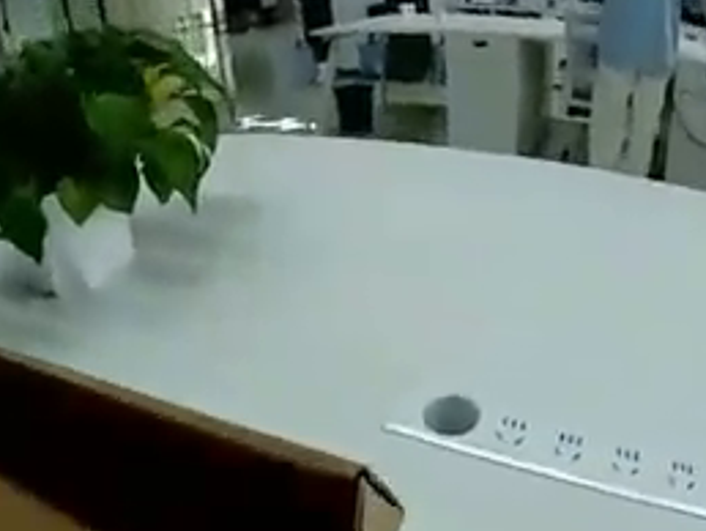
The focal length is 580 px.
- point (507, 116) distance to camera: 2.8 metres.
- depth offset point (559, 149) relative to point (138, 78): 2.5 metres.
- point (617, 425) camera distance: 0.4 metres.
